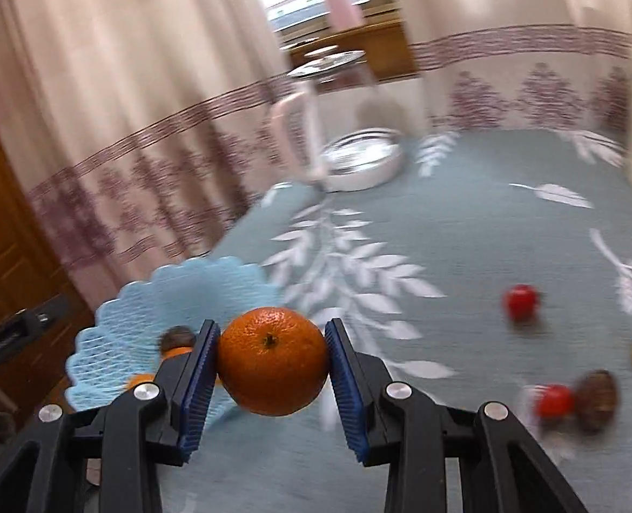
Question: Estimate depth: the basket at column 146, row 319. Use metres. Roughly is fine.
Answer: 0.33 metres

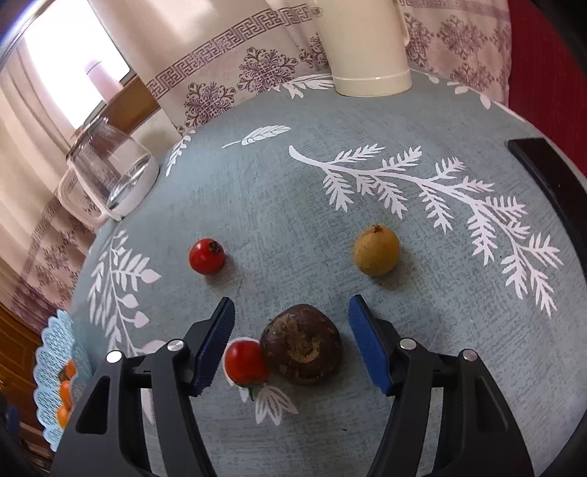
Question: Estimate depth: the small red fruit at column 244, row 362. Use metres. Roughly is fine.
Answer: 0.11 metres

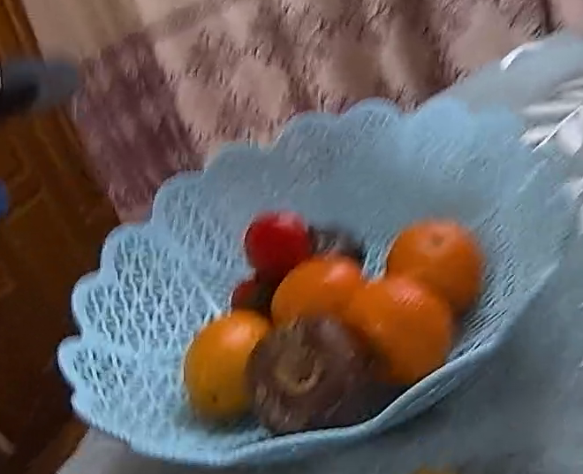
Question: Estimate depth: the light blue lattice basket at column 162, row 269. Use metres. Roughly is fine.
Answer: 0.28 metres

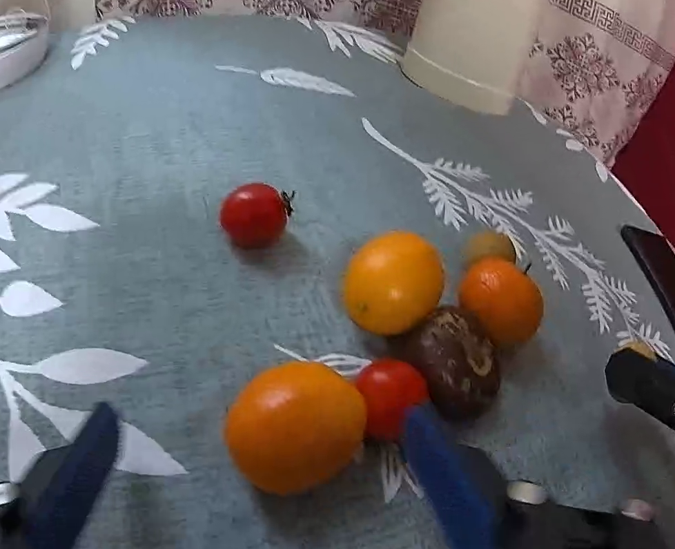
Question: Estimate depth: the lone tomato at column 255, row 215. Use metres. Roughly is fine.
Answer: 0.18 metres

